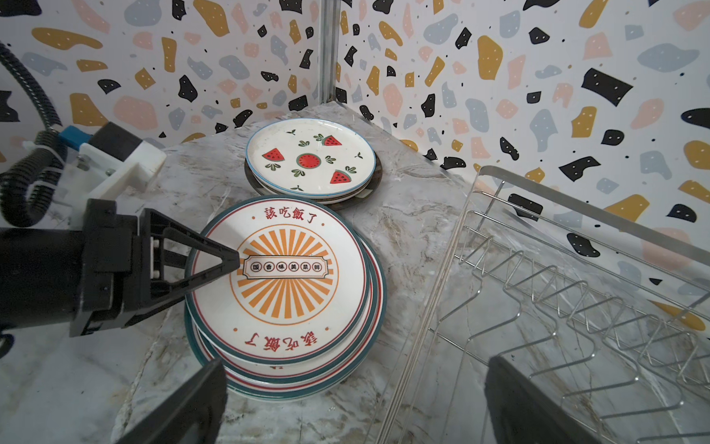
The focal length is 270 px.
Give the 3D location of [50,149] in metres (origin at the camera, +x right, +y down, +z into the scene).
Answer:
(-0.205, -0.046, 0.179)

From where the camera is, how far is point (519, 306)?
335 mm

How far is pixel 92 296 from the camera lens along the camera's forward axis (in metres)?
0.157

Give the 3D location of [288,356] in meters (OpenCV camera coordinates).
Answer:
(-0.057, 0.109, 0.231)

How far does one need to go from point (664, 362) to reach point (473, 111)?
407 millimetres

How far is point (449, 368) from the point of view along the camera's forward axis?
0.275 m

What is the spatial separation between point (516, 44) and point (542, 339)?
38.5cm

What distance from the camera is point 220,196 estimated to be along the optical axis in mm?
397

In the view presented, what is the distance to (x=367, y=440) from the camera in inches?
8.99

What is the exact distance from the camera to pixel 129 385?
9.21 inches

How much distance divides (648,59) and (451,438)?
1.476ft

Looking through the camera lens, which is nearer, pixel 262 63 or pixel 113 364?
pixel 113 364

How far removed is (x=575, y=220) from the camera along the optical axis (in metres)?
0.425

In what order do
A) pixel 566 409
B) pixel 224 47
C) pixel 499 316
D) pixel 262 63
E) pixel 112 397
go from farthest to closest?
1. pixel 262 63
2. pixel 224 47
3. pixel 499 316
4. pixel 566 409
5. pixel 112 397

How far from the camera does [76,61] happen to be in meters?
0.388

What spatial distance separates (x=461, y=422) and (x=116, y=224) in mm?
317

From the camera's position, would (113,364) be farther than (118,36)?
No
